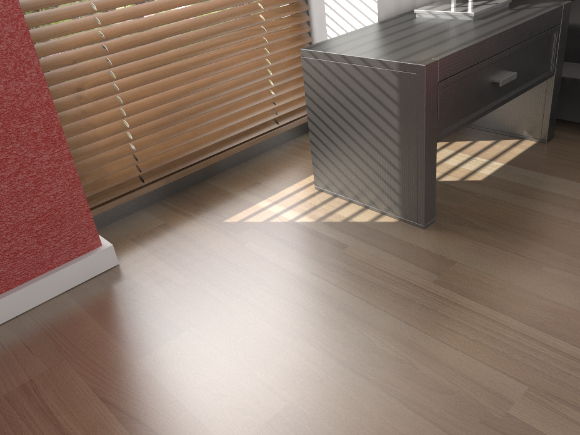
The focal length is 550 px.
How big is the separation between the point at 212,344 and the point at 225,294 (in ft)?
0.54

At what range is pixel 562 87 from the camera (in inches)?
69.4

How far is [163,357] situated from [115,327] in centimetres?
17

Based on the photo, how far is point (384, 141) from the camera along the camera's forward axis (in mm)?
1404

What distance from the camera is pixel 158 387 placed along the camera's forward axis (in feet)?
3.46

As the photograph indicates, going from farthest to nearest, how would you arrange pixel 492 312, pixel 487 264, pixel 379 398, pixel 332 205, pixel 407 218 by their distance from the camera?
pixel 332 205, pixel 407 218, pixel 487 264, pixel 492 312, pixel 379 398

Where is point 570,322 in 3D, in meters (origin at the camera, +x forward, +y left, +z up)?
(1.08, -0.55, -0.20)

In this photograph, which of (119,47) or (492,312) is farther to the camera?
(119,47)

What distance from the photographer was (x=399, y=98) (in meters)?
1.31

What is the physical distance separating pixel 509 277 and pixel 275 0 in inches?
44.9

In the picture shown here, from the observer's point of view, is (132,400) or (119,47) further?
(119,47)

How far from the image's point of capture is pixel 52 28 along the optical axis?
4.47ft

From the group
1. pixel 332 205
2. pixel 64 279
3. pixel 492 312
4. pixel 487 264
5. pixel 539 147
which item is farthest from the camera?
pixel 539 147

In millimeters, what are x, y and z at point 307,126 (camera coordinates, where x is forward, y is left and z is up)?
(2094, -65, 343)

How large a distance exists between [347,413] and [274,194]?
86 centimetres

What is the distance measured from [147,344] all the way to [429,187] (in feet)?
2.51

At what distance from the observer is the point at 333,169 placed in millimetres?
1594

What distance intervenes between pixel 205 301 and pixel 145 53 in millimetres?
728

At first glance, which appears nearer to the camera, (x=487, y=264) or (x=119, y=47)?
(x=487, y=264)

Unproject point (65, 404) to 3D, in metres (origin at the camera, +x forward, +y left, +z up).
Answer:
(1.04, 0.43, -0.35)

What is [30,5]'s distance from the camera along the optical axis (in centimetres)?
131

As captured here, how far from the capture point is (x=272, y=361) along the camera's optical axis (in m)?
1.08

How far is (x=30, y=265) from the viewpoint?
131cm
